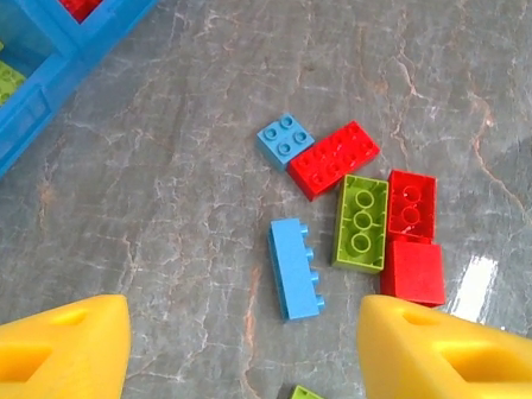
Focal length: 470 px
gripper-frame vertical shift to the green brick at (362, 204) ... Down: 11.9 centimeters.
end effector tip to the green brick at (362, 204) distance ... 26.7 centimeters.
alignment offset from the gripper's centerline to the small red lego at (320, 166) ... Right: 5.7 centimeters, then down: 9.5 centimeters.
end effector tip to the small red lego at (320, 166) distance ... 26.1 centimeters.
